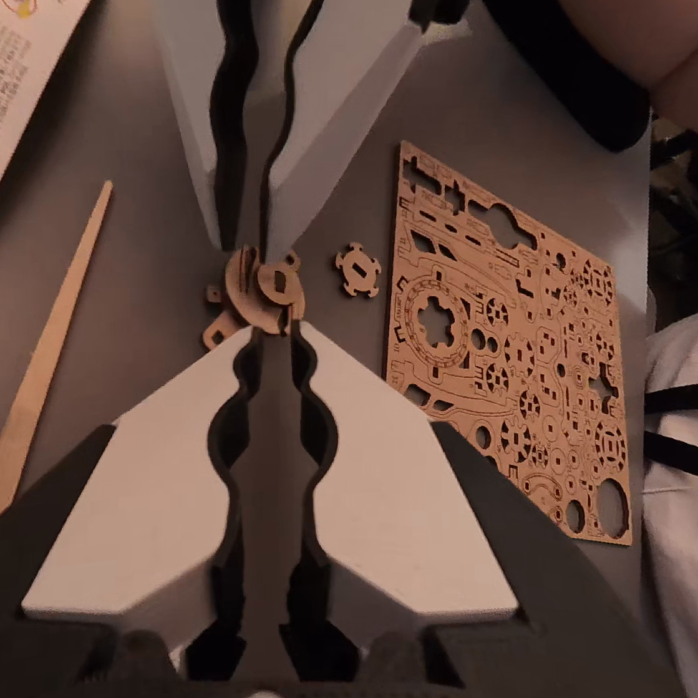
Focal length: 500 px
i need the depth for the small wooden assembly seen at (259, 292)
Report lengths in meters. Tell me briefly. 0.17 m.
am i right that the tapered wooden stick seen at (45, 357) is further from camera than pixel (515, 124)
(yes/no) no
Does pixel (44, 11) fall at a range of less than 0.1 m from the camera? (yes/no) no
Does pixel (420, 577) lie farther from the camera than the cut-out sheet seen at (524, 344)? (yes/no) no
Could you check which is nearer to the camera, pixel (140, 87) or pixel (41, 173)? Tell me briefly. Should be pixel (41, 173).
What's nearer the camera in this picture, pixel (650, 237) or pixel (99, 590)? Answer in a sentence. It looks like pixel (99, 590) is nearer.
